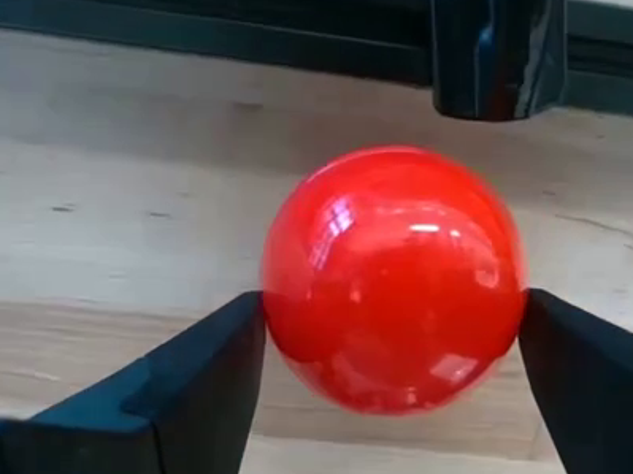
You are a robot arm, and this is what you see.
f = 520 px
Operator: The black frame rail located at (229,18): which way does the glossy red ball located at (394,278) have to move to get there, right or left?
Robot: Left.
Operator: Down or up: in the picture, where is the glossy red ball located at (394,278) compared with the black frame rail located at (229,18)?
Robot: Down.
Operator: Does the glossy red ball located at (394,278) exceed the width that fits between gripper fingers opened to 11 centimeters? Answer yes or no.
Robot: No.
